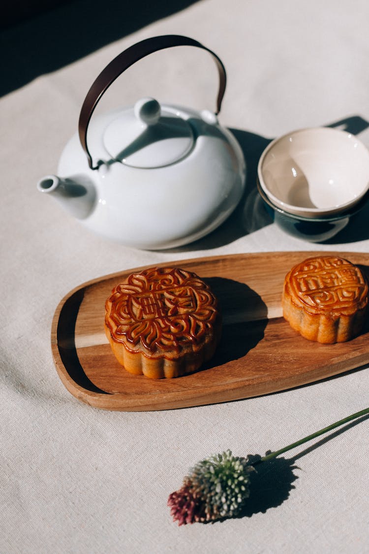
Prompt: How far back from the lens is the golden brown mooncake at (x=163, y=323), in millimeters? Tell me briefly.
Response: Along the camera's viewing axis, the golden brown mooncake at (x=163, y=323) is 581 mm out.

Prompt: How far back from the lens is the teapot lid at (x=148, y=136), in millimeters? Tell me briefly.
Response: Along the camera's viewing axis, the teapot lid at (x=148, y=136) is 635 mm out.

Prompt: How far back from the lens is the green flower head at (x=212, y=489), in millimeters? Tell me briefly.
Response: Along the camera's viewing axis, the green flower head at (x=212, y=489) is 522 mm out.

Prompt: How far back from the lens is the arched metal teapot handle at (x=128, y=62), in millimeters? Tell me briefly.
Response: Along the camera's viewing axis, the arched metal teapot handle at (x=128, y=62) is 592 mm out.

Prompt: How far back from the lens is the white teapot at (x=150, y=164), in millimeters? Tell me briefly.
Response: Along the camera's viewing axis, the white teapot at (x=150, y=164) is 632 mm out.

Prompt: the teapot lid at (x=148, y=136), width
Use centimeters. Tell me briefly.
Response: For the teapot lid at (x=148, y=136), the width is 7.0 cm.

